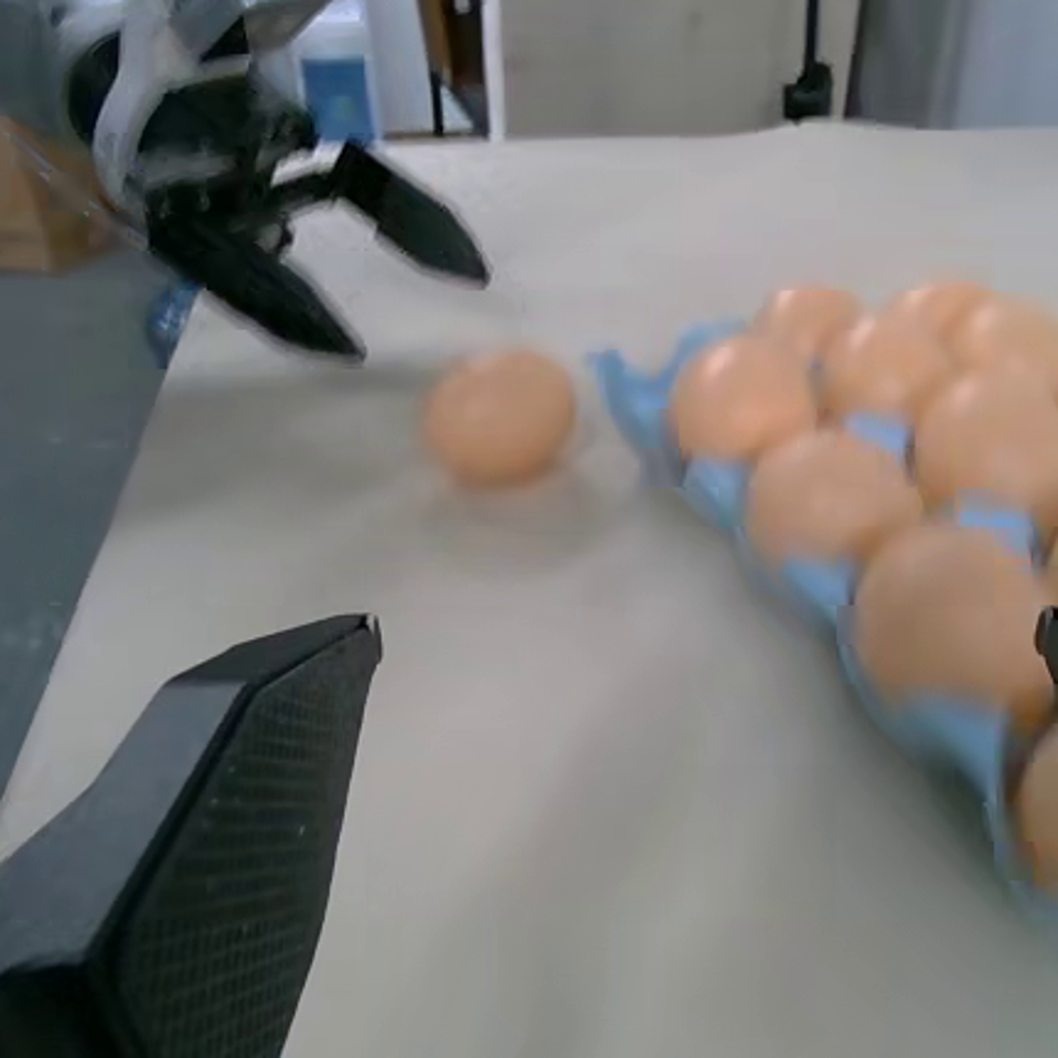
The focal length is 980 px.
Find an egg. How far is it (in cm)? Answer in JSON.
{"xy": [495, 424], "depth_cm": 27.7}
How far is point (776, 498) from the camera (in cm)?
21.7
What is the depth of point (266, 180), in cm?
32.1
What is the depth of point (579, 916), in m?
0.179
